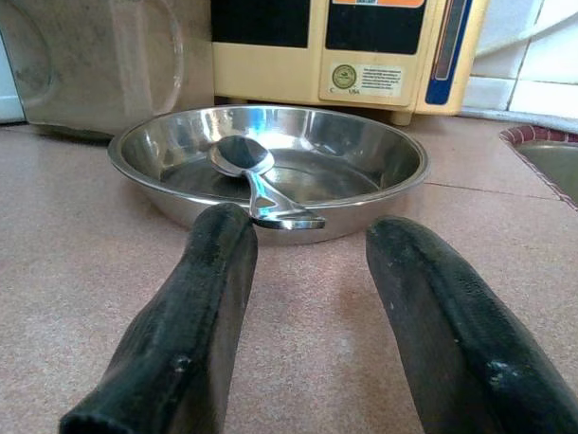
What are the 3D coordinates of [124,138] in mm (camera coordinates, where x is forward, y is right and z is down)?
(198, -86, -41)

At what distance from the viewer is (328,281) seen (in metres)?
0.15

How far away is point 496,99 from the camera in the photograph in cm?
45.2

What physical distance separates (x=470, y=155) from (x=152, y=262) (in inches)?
9.96

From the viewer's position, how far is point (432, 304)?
6.8 cm

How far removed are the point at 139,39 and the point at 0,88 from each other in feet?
0.44

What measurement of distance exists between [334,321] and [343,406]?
0.03 meters

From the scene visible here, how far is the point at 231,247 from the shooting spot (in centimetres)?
8.7

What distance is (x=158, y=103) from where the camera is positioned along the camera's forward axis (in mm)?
255

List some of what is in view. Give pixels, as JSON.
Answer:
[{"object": "spoon handle", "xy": [272, 208]}]

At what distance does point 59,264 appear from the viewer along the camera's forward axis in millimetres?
151

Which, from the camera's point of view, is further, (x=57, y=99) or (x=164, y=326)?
(x=57, y=99)

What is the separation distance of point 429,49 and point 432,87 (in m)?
0.03

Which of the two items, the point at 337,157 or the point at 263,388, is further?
the point at 337,157

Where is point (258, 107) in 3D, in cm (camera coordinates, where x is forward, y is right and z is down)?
(25.3, -2.1, -7.3)

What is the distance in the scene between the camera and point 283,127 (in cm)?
25.6

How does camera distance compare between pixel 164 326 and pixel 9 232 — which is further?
pixel 9 232

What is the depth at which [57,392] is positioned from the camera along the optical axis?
0.10 m
